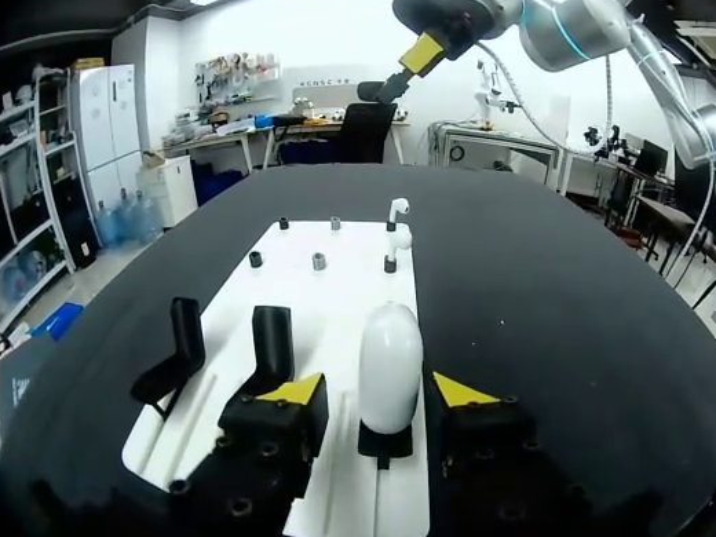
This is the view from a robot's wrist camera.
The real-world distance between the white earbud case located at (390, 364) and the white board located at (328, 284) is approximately fourteen centimetres.
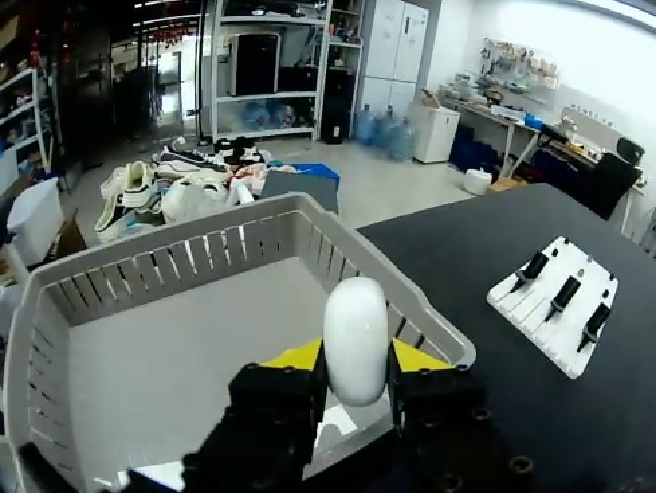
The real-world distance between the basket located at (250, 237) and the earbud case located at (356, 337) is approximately twenty-two centimetres.
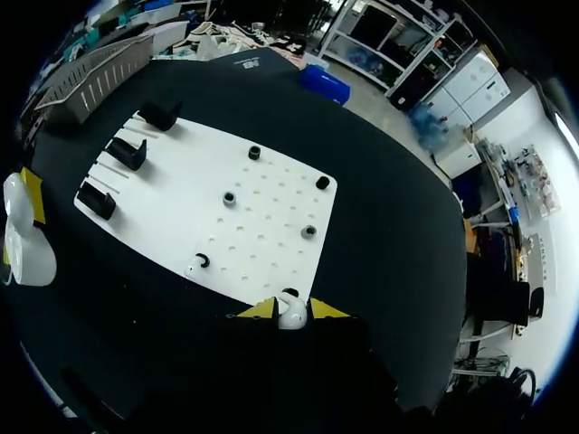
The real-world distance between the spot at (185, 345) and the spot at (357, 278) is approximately nineteen centimetres.
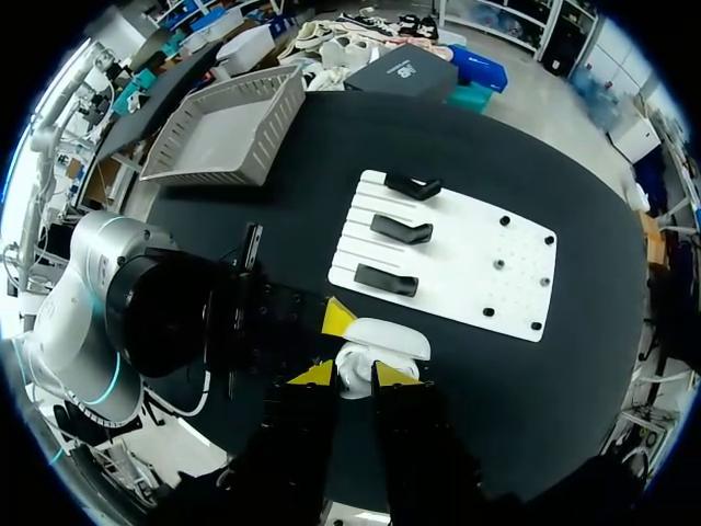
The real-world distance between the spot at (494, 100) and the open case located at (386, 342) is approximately one hundred eighty-nine centimetres.
